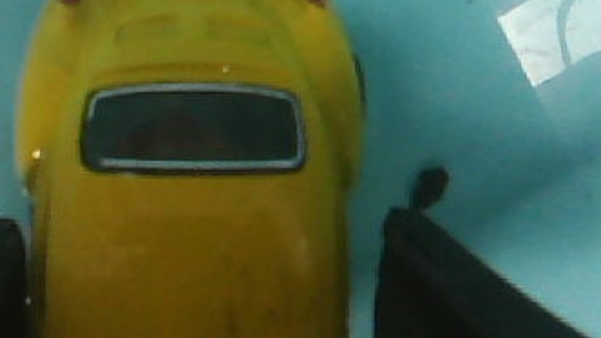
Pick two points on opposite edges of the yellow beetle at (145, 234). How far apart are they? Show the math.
Physical span ≈ 3.7 cm
Endpoints: (31, 234), (348, 234)
Span in the image = 348 − 31 = 317 px
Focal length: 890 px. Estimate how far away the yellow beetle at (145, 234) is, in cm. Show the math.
Distance = focal length × physical span ÷ span in the image = 890 × 3.7 ÷ 317 = 10.4 cm
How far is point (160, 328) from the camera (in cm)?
9.8
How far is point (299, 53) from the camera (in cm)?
11.5
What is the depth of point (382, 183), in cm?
13.5
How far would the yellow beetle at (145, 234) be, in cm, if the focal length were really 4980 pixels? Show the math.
Distance = focal length × physical span ÷ span in the image = 4980 × 3.7 ÷ 317 = 58.1 cm
